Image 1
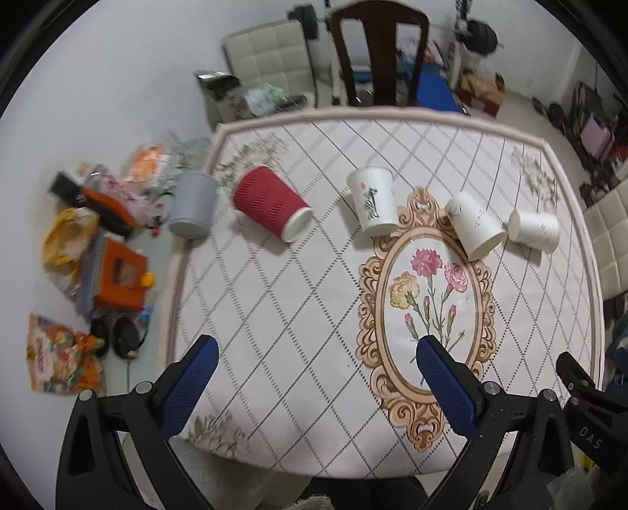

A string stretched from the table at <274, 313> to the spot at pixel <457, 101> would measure two hundred seventeen centimetres.
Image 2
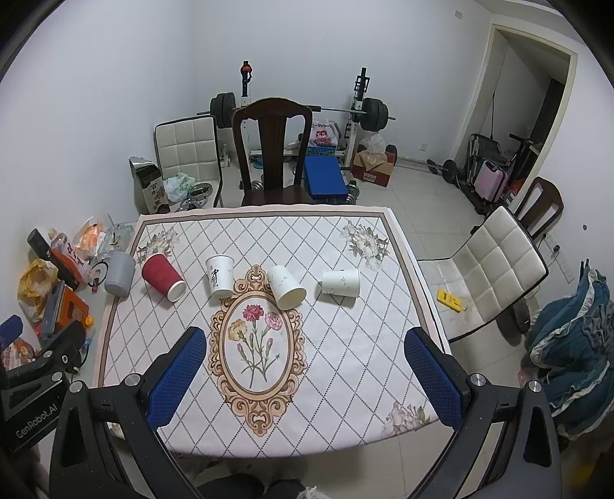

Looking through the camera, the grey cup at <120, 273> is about forty-nine centimetres away.
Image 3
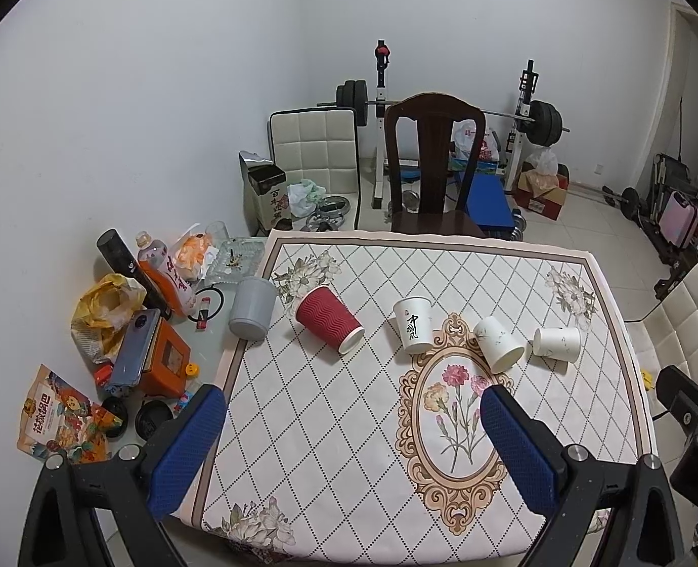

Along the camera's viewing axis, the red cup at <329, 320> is fifty-three centimetres out.
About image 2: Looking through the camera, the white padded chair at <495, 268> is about eighty-two centimetres away.
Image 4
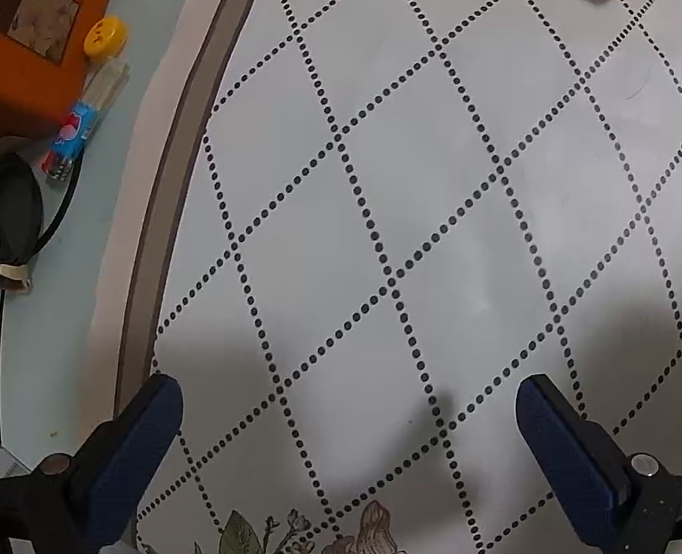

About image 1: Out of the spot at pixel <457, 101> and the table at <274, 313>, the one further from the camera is the spot at pixel <457, 101>.
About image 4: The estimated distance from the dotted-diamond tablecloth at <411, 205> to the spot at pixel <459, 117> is four centimetres.
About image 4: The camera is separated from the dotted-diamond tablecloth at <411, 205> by sixteen centimetres.
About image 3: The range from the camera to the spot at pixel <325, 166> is one hundred thirty-nine centimetres.
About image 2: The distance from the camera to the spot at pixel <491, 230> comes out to eighty-three centimetres.
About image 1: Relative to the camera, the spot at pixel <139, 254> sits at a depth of forty centimetres.
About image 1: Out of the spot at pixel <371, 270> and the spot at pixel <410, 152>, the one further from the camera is the spot at pixel <410, 152>.
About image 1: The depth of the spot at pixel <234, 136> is fifty centimetres.
